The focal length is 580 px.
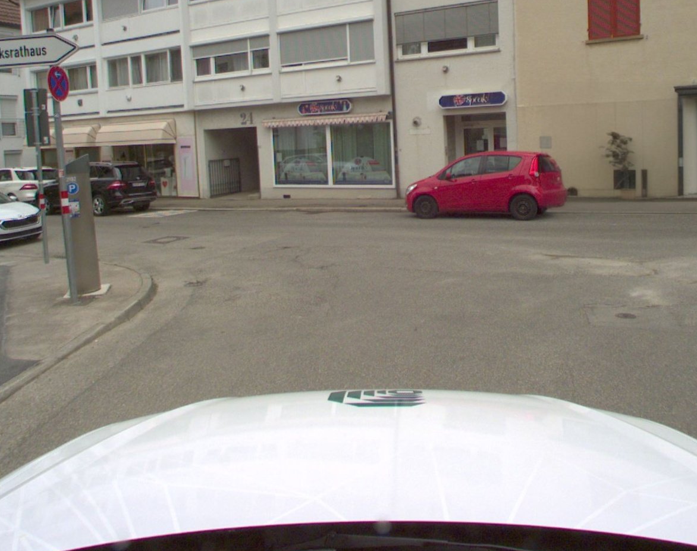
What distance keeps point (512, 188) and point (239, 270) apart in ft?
21.9

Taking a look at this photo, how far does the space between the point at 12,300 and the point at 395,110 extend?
12596 millimetres

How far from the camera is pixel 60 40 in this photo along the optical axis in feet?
21.1

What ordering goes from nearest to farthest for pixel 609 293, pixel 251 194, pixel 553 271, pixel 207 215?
pixel 609 293, pixel 553 271, pixel 207 215, pixel 251 194

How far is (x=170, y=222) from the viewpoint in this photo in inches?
641

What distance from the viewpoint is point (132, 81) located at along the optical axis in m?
22.8

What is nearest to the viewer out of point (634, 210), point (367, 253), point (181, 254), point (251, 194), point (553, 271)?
point (553, 271)

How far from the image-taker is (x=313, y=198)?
64.8ft

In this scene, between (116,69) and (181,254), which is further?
(116,69)

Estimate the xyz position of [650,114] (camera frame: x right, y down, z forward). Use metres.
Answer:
(7.89, -4.10, 14.29)

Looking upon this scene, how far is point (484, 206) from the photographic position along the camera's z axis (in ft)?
43.4

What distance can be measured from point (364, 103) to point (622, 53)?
7707 mm

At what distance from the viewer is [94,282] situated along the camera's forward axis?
301 inches

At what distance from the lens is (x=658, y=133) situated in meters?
15.1

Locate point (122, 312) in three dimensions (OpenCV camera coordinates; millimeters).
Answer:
(-2553, 374, 6830)

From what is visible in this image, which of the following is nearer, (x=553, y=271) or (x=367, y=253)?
(x=553, y=271)

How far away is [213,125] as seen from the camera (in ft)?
69.6

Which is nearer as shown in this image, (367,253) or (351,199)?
(367,253)

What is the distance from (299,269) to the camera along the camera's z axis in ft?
30.0

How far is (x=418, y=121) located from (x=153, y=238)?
8.49 meters

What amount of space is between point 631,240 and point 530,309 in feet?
14.7

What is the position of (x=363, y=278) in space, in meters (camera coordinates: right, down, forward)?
(0.22, 0.02, 8.02)

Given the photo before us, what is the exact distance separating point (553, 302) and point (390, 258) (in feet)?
11.3
